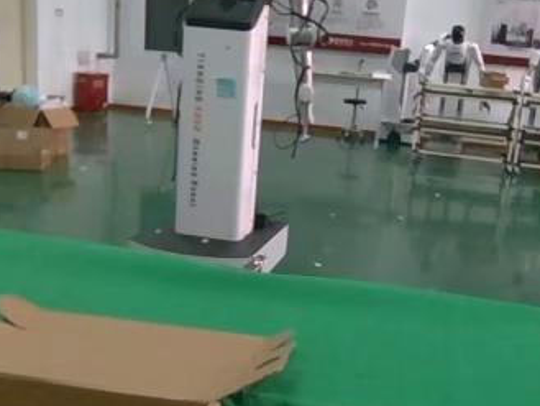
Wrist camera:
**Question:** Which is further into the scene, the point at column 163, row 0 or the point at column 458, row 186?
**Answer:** The point at column 163, row 0

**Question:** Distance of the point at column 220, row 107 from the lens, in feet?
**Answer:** Approximately 8.2 ft

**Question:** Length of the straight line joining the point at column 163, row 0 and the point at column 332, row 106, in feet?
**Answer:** Approximately 6.4 ft

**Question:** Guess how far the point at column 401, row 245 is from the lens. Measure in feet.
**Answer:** Approximately 11.9 ft

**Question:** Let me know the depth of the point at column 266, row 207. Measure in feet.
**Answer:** Approximately 13.6 ft

